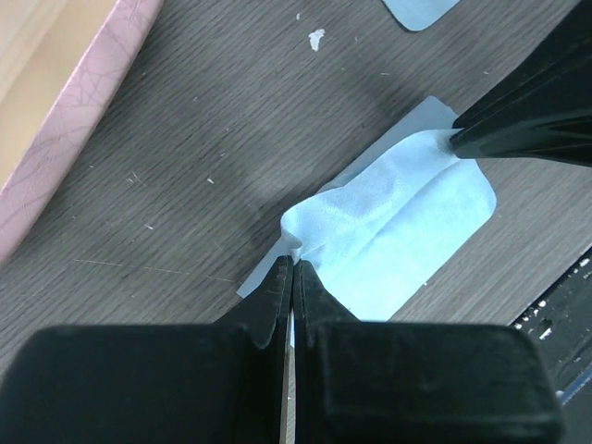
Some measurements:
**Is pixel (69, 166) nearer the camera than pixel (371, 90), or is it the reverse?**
pixel (69, 166)

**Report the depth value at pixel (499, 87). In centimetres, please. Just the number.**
12.3

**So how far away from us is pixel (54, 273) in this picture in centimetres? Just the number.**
15.9

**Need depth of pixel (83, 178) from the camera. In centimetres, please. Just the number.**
15.7

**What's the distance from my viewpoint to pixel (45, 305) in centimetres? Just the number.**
16.0

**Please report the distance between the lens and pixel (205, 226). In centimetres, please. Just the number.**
16.9

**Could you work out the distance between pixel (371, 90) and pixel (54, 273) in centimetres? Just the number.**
17.0

